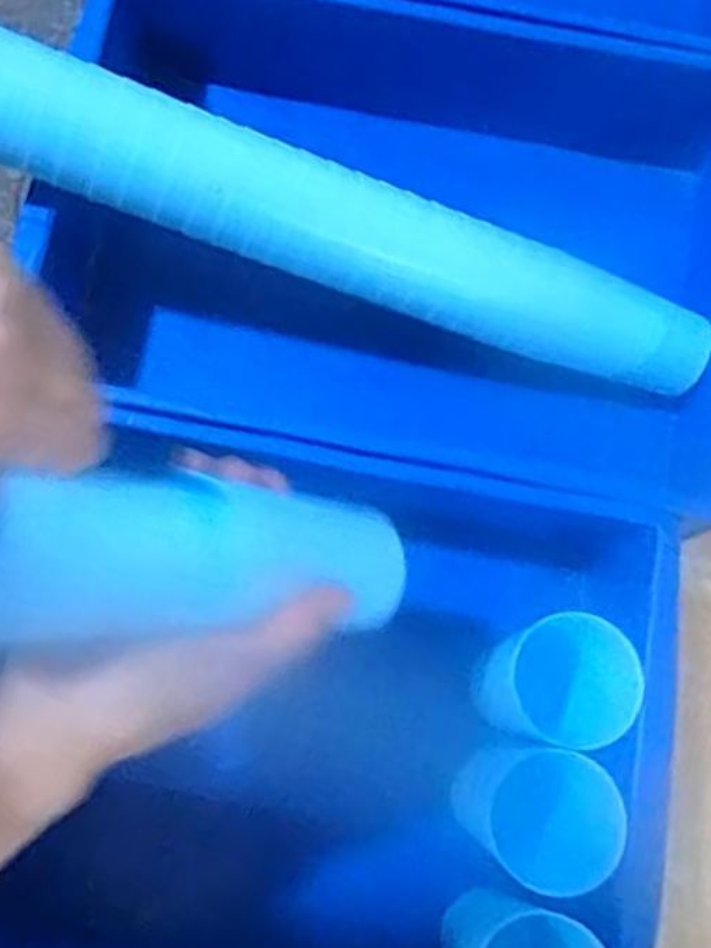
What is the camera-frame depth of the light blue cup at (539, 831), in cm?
49.4
